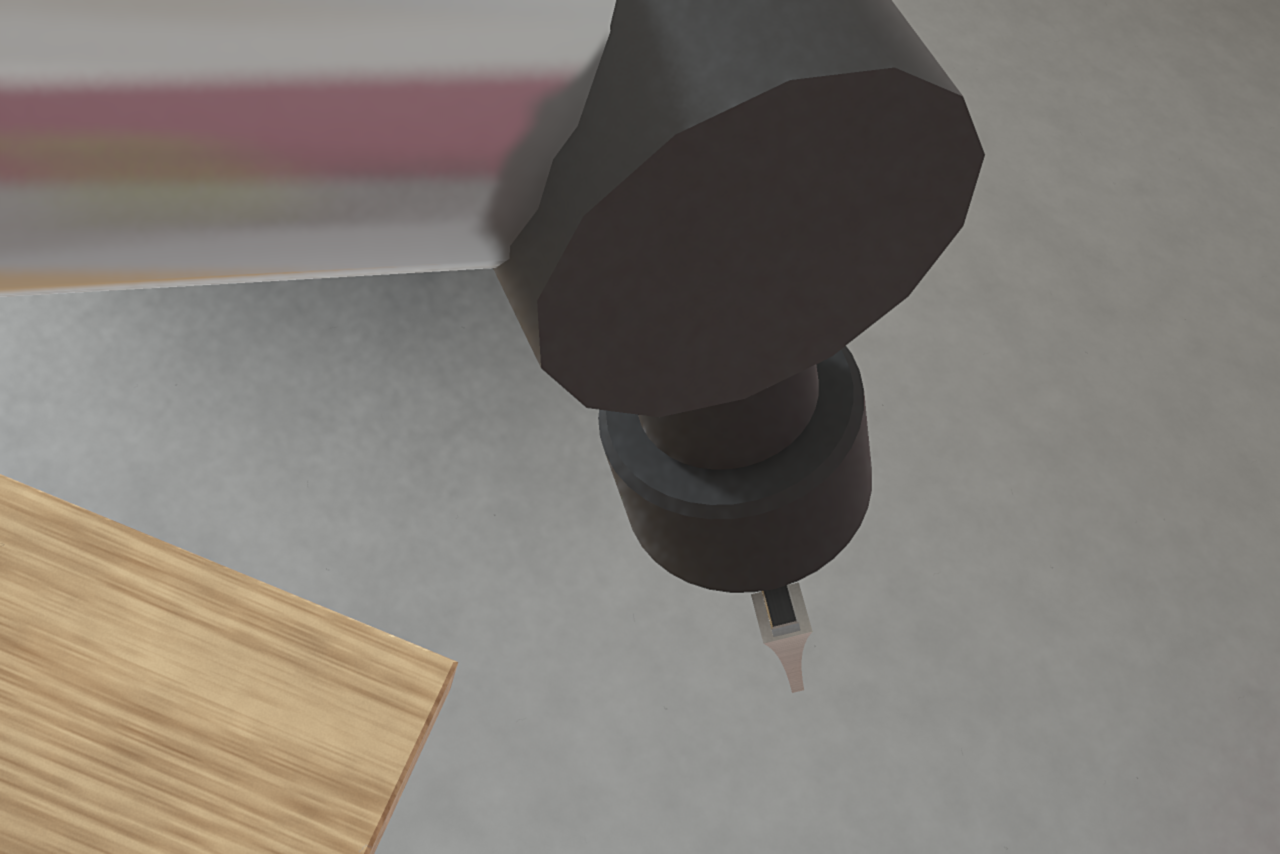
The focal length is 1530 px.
- Could you tell me how far apart the point at (1190, 562) and the point at (840, 83) really are? Tell me briefly.
- My estimate is 1.752 metres.
- Compute the depth of the point at (1190, 562) in camera coordinates. Tell me briefly.
- Approximately 1.893 metres.
- Estimate the camera's range to the point at (836, 202). Tell me briefly.
- Its depth is about 0.309 metres.
- I'd like to know the distance between the point at (1139, 676) and the point at (586, 312). Tell me briefly.
- It's about 1.606 metres.
- Camera-to-point at (586, 312) range? Tell me briefly.
- The point at (586, 312) sits about 0.304 metres away.
- What's the depth of the point at (828, 458) in this frame? Tell me briefly.
- Around 0.424 metres.
- depth check: the point at (1139, 676) vs the point at (128, 106), which is farther
Tell me briefly.
- The point at (1139, 676) is the farther one.
- please estimate depth for the point at (840, 83)
Tell me briefly.
- The point at (840, 83) sits about 0.279 metres away.
